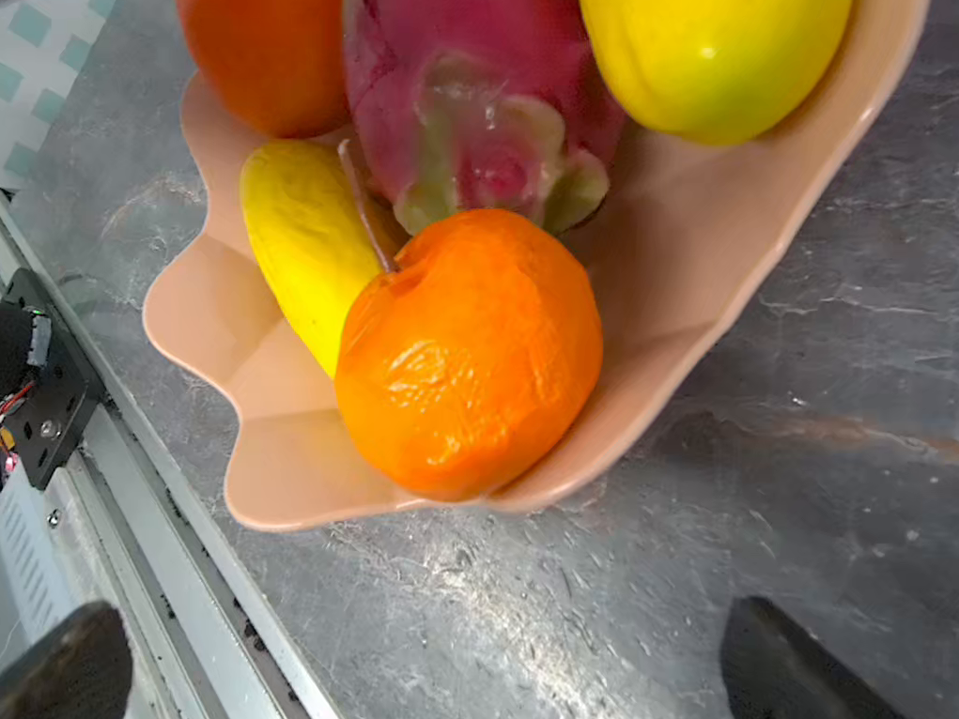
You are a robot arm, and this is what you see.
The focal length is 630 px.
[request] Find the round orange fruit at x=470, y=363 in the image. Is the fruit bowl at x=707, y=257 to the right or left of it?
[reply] right
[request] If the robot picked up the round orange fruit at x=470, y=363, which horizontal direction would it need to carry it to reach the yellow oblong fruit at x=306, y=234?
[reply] left
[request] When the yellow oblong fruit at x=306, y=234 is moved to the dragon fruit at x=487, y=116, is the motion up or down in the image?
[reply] up
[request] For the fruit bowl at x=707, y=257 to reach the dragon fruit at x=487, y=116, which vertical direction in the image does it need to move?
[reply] up
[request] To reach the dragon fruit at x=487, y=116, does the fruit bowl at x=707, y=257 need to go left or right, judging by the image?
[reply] left
